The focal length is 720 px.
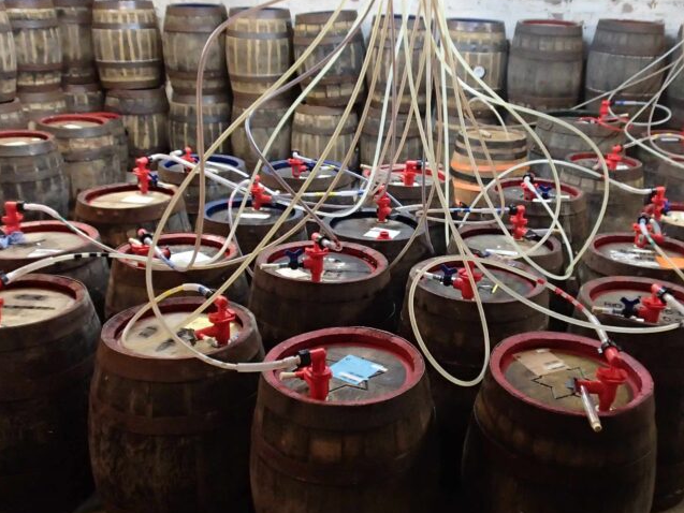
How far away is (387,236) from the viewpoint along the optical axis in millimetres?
2727

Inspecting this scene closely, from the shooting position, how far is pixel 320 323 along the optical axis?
2.28 m

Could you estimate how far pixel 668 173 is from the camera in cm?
400

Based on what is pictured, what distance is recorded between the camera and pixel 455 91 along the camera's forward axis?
182 centimetres

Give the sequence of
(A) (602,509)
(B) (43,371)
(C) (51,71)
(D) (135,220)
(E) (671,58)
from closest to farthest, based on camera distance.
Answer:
(A) (602,509) → (B) (43,371) → (D) (135,220) → (E) (671,58) → (C) (51,71)

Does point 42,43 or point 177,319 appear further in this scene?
point 42,43

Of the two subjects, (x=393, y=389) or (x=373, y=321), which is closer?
(x=393, y=389)

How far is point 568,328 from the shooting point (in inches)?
99.1

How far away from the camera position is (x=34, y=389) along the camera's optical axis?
2.13 metres

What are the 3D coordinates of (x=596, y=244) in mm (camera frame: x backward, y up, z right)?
(-2749, 48, 1001)

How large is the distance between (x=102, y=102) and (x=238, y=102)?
1.21 metres

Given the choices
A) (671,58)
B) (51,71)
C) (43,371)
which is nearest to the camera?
(43,371)

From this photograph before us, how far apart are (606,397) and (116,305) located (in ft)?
5.36

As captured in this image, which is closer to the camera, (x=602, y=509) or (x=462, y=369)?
(x=602, y=509)

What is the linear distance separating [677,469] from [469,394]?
71 cm

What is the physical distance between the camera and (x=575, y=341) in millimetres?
1972

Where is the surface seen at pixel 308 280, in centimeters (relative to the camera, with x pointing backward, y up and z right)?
(-229, -8, -10)

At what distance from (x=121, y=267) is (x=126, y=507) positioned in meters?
0.79

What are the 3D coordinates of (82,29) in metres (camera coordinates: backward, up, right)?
(-5.82, 1.79, -2.03)

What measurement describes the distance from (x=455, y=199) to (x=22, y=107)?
3578mm

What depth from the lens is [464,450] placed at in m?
1.97

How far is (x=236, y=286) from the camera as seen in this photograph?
2.61 metres

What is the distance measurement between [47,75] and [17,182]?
210cm
